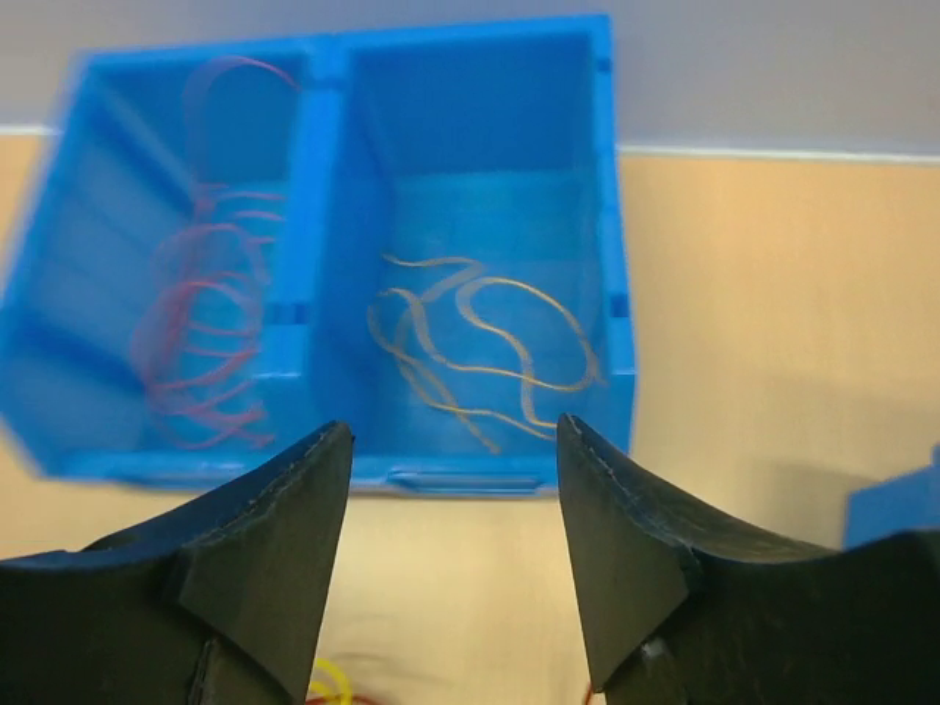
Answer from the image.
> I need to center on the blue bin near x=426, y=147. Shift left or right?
left
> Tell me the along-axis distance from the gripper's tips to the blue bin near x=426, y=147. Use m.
approx. 0.267 meters
